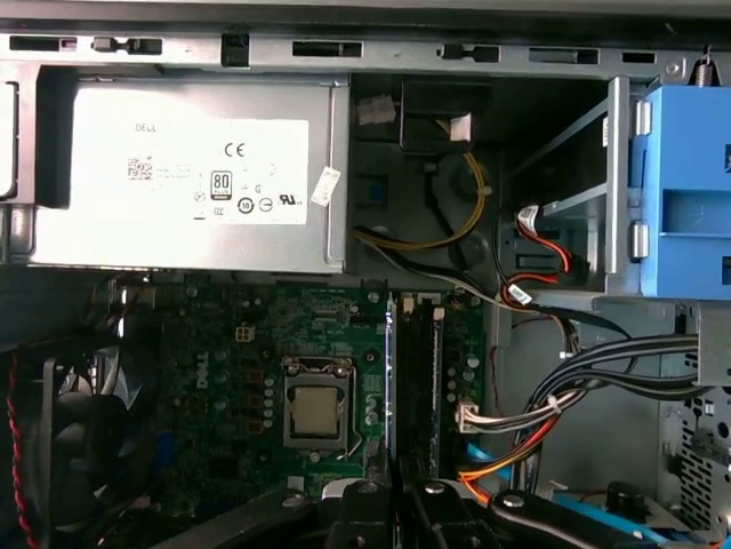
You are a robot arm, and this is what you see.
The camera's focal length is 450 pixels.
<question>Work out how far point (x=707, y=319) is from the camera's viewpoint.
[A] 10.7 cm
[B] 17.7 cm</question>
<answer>[B] 17.7 cm</answer>
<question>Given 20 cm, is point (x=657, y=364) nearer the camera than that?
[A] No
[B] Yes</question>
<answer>[A] No</answer>
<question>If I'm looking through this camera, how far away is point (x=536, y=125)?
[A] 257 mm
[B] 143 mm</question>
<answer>[A] 257 mm</answer>
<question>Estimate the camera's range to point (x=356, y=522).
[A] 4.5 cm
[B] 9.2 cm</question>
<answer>[B] 9.2 cm</answer>
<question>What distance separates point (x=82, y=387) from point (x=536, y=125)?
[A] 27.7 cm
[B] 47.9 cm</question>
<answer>[A] 27.7 cm</answer>
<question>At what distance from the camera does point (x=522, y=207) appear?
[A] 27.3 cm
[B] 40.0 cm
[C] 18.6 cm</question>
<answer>[A] 27.3 cm</answer>
